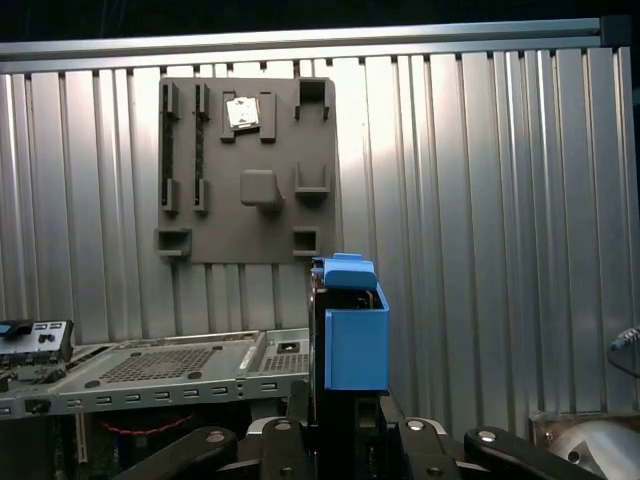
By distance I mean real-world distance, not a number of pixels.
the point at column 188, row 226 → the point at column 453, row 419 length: 15.6 inches
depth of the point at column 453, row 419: 19.0 inches
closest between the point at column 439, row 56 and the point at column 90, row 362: the point at column 90, row 362
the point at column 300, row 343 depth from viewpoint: 17.6 inches
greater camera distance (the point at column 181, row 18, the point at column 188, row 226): the point at column 181, row 18
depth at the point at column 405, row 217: 18.9 inches
